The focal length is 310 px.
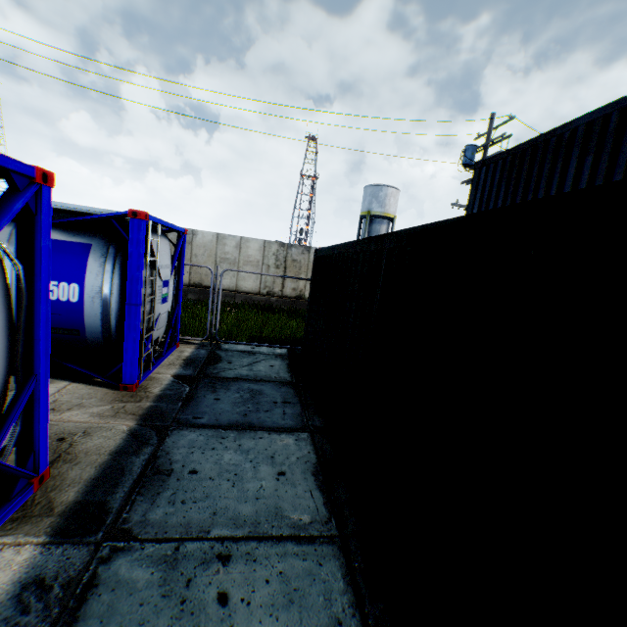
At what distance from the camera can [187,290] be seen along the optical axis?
16391 mm

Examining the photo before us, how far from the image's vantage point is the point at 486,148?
13.2 meters

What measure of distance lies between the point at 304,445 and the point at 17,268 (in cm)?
377

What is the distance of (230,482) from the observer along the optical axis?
11.6 ft

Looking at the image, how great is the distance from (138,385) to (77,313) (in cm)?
155

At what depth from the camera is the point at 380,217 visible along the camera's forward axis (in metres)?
35.2

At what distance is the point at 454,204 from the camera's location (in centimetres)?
1332

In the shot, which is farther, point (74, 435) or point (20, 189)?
point (74, 435)

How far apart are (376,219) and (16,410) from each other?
36050 mm

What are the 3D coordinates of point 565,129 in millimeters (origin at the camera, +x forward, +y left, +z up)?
(6223, -5007, 3646)

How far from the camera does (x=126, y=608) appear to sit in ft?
7.14

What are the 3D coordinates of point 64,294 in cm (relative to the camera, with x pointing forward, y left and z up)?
(500, 398, 30)

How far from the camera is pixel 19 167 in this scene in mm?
2438

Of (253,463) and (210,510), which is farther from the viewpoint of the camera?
(253,463)

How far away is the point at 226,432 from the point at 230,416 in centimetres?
47

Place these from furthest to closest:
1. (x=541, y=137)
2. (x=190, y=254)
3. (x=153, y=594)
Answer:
(x=190, y=254)
(x=541, y=137)
(x=153, y=594)

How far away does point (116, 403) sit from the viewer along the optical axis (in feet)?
16.1

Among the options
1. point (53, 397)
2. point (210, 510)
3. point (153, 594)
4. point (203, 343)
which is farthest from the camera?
point (203, 343)

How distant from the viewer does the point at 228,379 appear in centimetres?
647

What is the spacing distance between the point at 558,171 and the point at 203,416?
8.11 m

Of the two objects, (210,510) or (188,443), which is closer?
(210,510)

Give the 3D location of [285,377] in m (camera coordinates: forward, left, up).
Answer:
(7.02, 0.63, -1.44)

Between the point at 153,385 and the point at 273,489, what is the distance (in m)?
3.38
